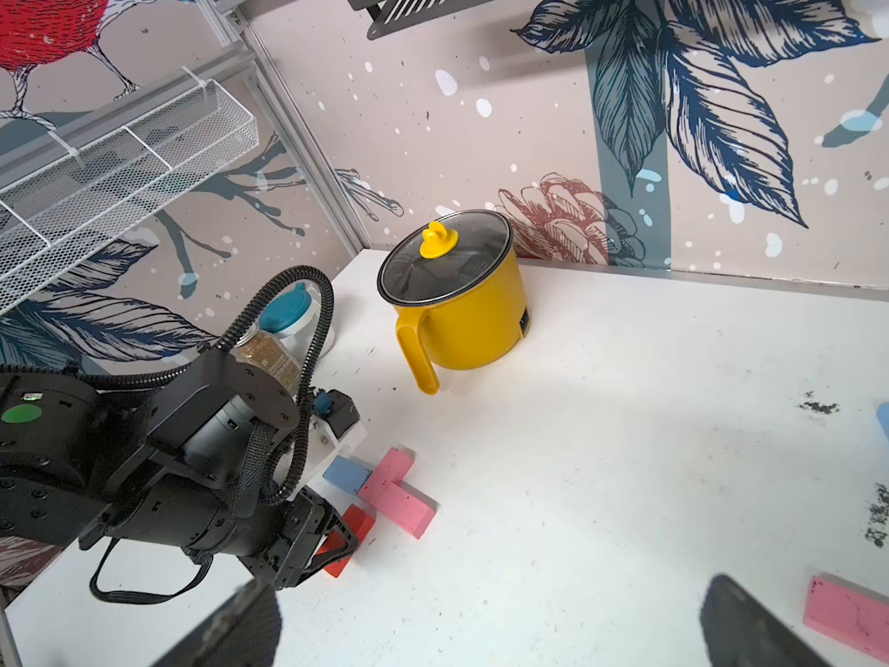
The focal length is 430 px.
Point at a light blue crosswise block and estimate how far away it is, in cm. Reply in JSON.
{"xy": [347, 474], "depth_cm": 48.4}
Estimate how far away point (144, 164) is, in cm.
59.4
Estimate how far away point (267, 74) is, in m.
0.706
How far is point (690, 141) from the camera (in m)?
0.470
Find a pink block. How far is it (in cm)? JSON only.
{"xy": [850, 617], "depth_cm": 27.3}
